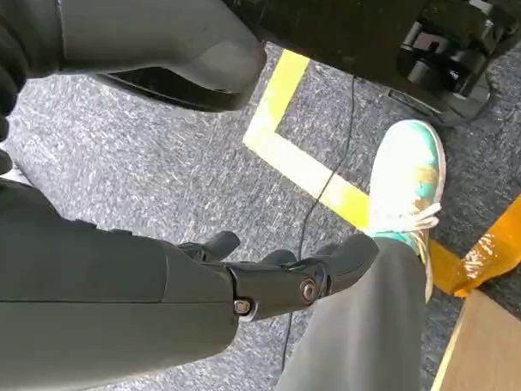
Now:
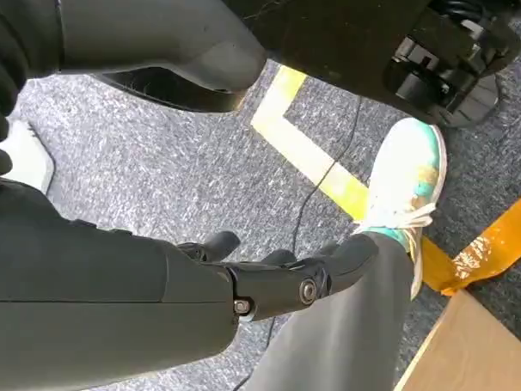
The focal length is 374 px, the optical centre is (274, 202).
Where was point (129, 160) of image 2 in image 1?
[120, 190]
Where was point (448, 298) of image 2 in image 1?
[462, 300]
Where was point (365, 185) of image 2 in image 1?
[365, 192]
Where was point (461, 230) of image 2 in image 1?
[467, 229]
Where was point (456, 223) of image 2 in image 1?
[462, 222]
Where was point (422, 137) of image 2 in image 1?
[418, 138]
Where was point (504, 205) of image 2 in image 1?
[508, 199]
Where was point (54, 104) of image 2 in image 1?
[40, 141]
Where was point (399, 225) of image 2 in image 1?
[406, 228]
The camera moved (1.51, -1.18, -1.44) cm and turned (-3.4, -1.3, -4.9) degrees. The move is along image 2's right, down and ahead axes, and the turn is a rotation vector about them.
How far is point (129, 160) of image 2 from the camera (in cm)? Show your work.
In image 1: (120, 190)
Lens distortion: small
Corrected for the turn = (120, 190) rotated by (3.4, 1.3, 4.9) degrees = (132, 155)
Parallax in y = 155 − 160 = -5 px, too small to triangulate
Depth by eye ≈ 106.2 cm
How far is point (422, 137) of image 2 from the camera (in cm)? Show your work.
In image 1: (418, 138)
Lens distortion: small
Corrected for the turn = (418, 138) rotated by (3.4, 1.3, 4.9) degrees = (436, 127)
Parallax in x = 436 − 422 = 14 px
Pixels from centre = 436 − 274 = 162 px
Depth = (focal length × move right − pixels from centre × move ahead) ÷ parallax = (374 × 1.51 − 162 × (-1.44)) ÷ 14 = (564.74 − (-233.28)) ÷ 14 = 798.02 ÷ 14 = 57.0 cm
